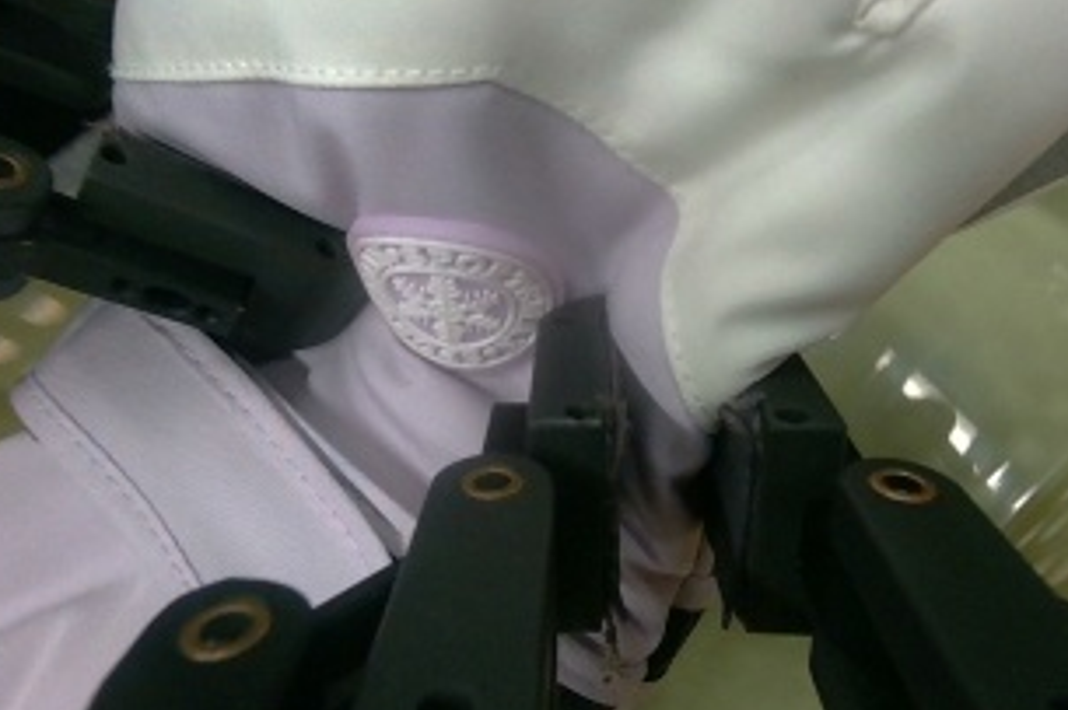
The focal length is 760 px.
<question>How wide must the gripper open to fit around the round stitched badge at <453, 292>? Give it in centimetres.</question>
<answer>My estimate is 2.1 centimetres.</answer>
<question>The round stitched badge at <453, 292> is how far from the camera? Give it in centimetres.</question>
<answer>Estimated at 8.6 centimetres.</answer>
